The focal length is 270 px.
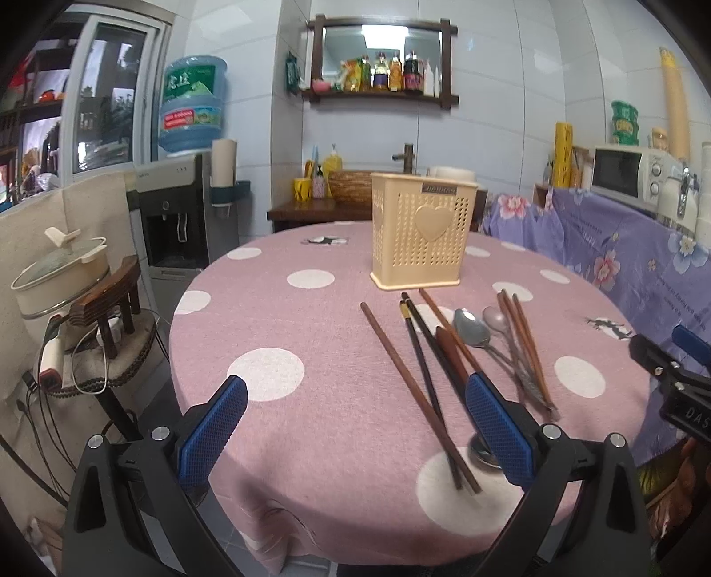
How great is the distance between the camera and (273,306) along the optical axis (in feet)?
1.071

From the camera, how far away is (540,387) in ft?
0.620

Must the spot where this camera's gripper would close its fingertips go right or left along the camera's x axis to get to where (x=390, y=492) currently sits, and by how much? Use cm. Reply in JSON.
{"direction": "right", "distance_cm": 2.1}

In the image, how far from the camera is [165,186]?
0.710 metres

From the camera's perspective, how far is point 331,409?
19.1cm

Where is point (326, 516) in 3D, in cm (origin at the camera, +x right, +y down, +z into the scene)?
(-1.7, 12.4, 11.7)

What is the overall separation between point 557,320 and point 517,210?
710 mm

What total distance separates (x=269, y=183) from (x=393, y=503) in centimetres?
108.3

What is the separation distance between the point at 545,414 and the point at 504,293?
0.747 feet

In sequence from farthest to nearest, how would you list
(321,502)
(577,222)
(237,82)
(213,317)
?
(577,222)
(237,82)
(213,317)
(321,502)

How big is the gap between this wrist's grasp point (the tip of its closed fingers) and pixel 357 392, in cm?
8.7

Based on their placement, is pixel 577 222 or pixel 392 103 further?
pixel 392 103

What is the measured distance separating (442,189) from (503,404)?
0.305m

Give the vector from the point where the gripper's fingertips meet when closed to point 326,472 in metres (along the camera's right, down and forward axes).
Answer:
(-0.018, 0.073, 0.013)

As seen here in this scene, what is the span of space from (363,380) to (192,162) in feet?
2.814

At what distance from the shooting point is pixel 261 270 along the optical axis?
1.406ft

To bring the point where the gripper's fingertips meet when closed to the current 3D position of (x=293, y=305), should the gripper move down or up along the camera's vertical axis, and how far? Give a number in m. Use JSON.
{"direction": "up", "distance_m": 0.026}

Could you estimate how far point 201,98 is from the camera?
2.114 ft

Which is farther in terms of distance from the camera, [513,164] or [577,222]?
[513,164]

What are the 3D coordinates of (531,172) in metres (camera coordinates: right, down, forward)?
(0.963, -0.689, 1.155)

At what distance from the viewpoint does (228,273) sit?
0.419m

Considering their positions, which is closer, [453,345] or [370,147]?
[453,345]

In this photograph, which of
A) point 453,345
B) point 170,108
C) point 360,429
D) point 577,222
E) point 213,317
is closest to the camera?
point 360,429

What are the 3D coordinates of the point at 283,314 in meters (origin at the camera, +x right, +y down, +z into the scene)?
(-0.085, 0.019, 0.311)

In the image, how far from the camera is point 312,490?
0.131 meters

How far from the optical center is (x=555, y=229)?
87.0 cm

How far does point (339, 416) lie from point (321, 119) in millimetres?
1410
